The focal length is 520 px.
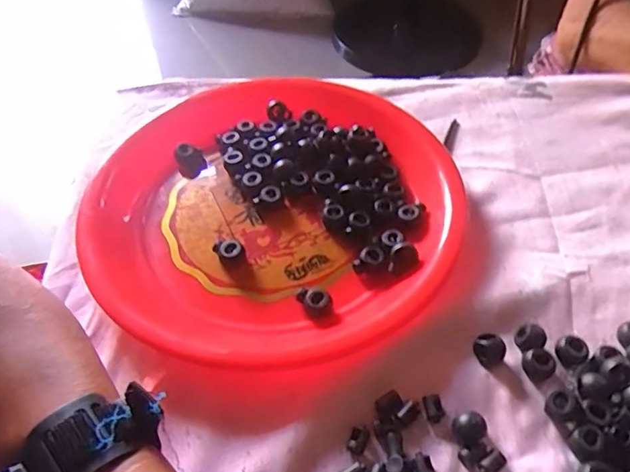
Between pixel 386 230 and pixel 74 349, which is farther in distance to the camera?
pixel 386 230

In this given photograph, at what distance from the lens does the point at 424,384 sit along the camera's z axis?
297 millimetres

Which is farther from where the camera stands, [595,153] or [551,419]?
[595,153]

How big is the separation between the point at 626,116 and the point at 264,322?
0.35 meters

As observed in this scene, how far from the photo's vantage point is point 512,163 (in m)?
0.41

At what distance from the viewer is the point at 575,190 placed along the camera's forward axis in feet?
1.27

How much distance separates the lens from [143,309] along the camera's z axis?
31.4 centimetres

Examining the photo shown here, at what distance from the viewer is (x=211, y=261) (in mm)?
354

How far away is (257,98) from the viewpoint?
0.43 meters

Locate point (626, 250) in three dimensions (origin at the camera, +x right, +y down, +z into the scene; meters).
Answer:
(0.211, 0.010, 0.352)

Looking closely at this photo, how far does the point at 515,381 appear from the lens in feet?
0.97

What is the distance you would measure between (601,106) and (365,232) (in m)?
0.25

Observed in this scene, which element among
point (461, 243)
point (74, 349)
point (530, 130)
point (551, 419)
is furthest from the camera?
point (530, 130)

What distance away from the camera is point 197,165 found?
415mm

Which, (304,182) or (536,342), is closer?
(536,342)

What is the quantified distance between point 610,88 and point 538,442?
33.4cm

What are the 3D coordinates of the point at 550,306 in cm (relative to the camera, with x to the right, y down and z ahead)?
(14.6, 4.4, 32.3)

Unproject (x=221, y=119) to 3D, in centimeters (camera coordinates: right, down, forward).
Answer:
(-7.6, -9.5, 42.2)

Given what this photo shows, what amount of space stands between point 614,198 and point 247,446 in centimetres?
31.1

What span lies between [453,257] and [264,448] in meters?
0.16

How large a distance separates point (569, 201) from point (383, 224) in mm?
142

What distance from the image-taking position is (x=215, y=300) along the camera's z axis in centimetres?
33.4

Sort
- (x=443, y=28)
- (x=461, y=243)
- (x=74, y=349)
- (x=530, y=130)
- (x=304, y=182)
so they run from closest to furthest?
(x=74, y=349) < (x=461, y=243) < (x=304, y=182) < (x=530, y=130) < (x=443, y=28)
